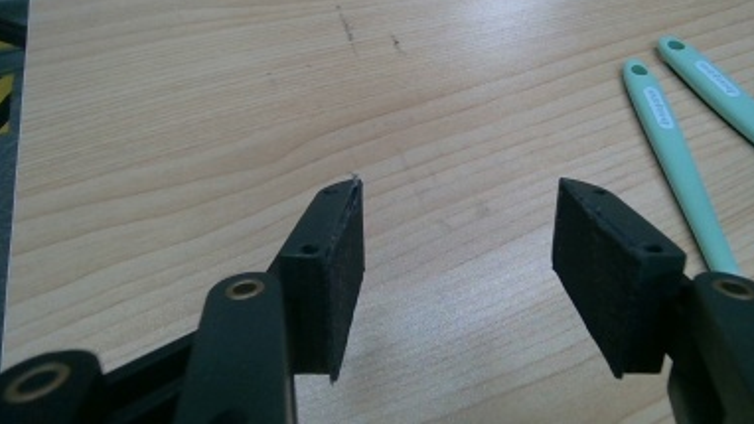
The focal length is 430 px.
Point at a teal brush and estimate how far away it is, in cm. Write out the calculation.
Position in the image: (678, 162)
Opposite edges: (665, 175), (694, 162)
Apparent size = √((694 - 665)² + (175 - 162)²) = 32 px
True size ≈ 1.3 cm
Depth = focal length · true size / apparent size = 430 · 1.3 / 32 = 17.5 cm
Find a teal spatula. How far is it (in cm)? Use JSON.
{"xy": [751, 119], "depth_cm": 18.7}
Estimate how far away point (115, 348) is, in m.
0.14
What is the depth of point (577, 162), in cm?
18.1
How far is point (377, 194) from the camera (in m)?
0.17
